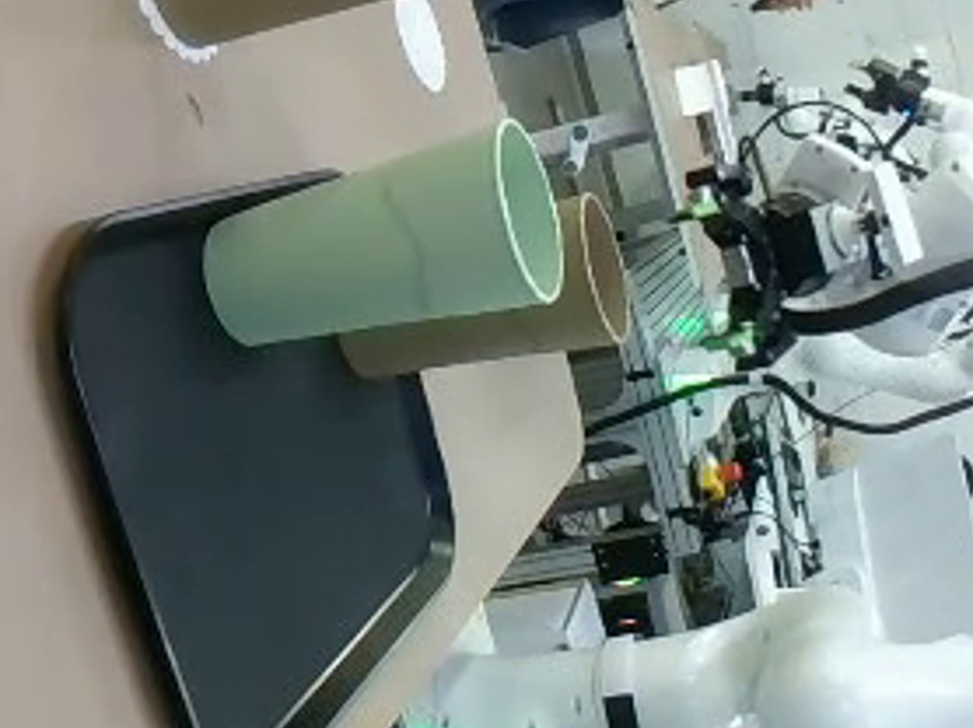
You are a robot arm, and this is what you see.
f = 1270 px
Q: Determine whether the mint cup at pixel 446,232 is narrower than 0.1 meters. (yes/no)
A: Yes
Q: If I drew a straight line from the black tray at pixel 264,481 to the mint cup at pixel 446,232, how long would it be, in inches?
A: 6.4 inches
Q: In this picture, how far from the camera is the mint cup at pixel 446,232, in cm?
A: 54.9 centimeters
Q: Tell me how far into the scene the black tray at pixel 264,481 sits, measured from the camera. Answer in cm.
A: 61.9 centimeters
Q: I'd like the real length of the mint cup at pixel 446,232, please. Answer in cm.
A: 17.1 centimeters
